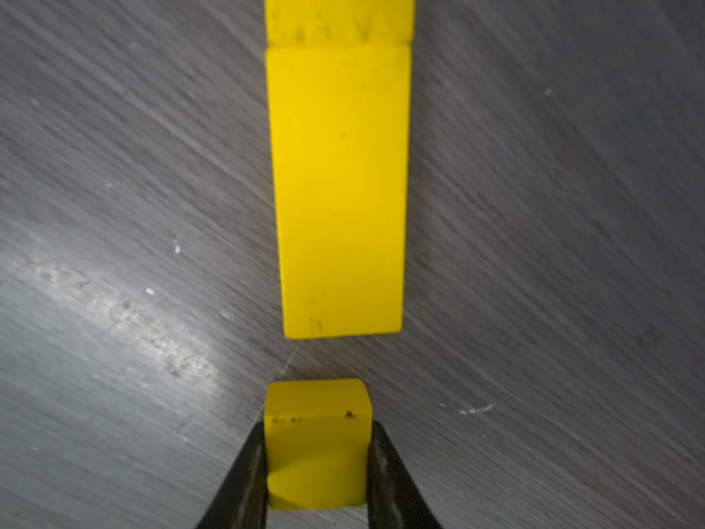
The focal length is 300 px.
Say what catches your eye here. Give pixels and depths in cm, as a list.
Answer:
- worktop [97, 229]: 7.2 cm
- long yellow block [339, 193]: 6.5 cm
- small yellow block [318, 451]: 7.9 cm

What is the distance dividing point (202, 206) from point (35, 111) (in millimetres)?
43

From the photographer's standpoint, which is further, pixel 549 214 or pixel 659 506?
pixel 659 506

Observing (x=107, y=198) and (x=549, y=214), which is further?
(x=549, y=214)

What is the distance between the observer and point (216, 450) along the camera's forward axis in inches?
3.59

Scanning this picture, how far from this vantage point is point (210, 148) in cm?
7.2

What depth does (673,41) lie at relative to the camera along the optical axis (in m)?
0.086

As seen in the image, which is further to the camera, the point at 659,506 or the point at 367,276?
the point at 659,506

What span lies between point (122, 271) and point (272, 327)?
4.3 cm

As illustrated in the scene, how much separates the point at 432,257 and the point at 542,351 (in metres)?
0.048

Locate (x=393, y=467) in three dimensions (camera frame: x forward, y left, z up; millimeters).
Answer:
(73, -10, -46)

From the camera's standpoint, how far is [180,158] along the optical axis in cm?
7.1

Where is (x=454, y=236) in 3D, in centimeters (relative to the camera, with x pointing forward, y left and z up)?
(8.7, -2.8, 0.7)

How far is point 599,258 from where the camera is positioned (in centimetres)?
9.6

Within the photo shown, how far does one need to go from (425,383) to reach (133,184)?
0.100m

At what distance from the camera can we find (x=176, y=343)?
0.267 ft

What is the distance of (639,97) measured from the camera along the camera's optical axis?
8.7 cm

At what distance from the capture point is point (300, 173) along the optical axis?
0.063 metres
